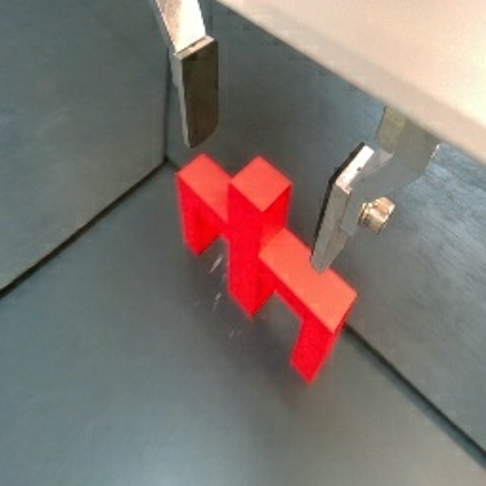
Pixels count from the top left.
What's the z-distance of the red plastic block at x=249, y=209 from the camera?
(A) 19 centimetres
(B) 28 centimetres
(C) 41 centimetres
A

